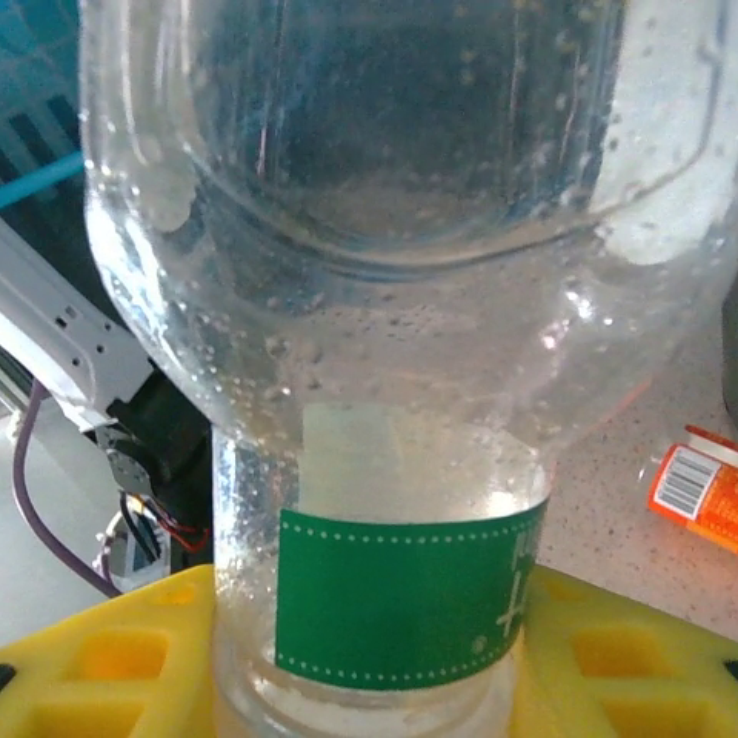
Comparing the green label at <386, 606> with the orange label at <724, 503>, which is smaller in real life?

the green label

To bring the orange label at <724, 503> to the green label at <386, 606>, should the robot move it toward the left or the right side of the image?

left

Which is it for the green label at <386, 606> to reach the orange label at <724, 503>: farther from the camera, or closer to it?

farther

